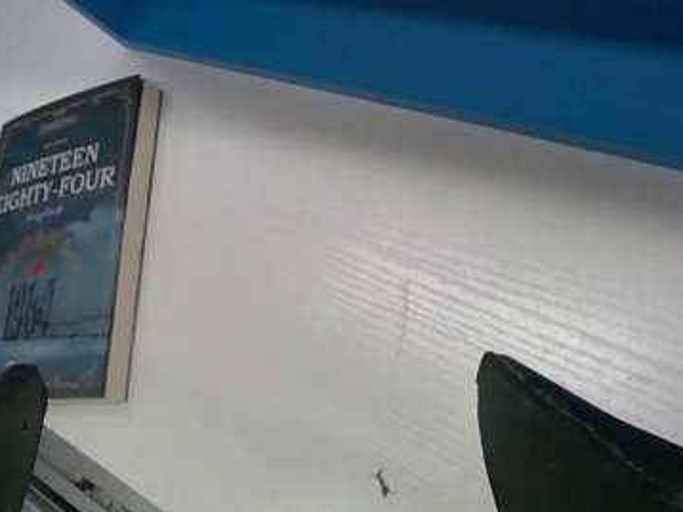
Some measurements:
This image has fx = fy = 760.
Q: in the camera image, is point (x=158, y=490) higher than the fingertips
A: no
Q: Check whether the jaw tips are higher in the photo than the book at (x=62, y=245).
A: no
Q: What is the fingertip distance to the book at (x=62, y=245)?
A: 35.7 centimeters
